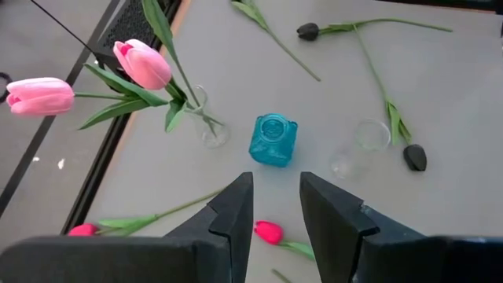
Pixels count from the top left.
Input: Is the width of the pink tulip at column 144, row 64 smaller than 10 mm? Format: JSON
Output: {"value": false}
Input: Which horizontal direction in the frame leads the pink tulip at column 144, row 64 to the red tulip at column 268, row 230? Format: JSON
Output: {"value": "right"}
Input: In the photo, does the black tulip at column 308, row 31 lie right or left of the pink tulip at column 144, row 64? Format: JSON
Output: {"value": "right"}
